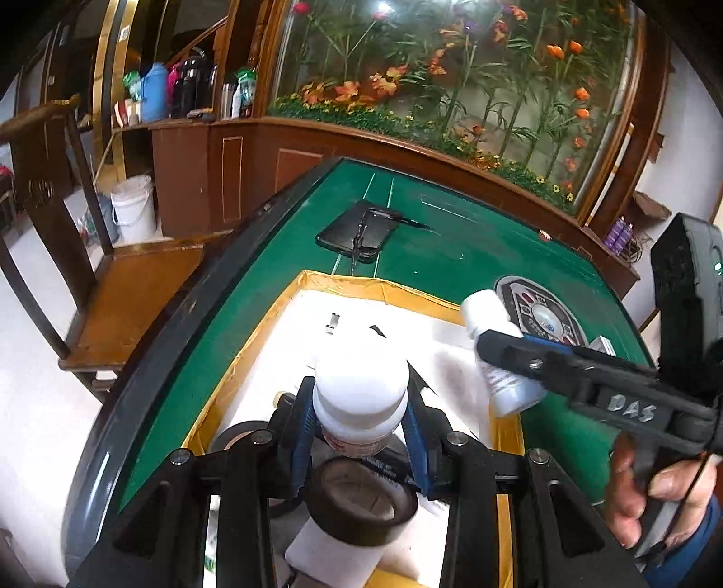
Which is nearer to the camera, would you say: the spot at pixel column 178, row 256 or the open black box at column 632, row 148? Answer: open black box not visible
Can you see a white bucket? Reply YES or NO. Answer: YES
Where in the image do you see a black tape roll, and how far from the camera (in millimeters)? Answer: column 362, row 502, 118 mm
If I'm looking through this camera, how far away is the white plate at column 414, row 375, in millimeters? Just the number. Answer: not visible
Find a white bottle and give the pixel. Answer: column 362, row 398
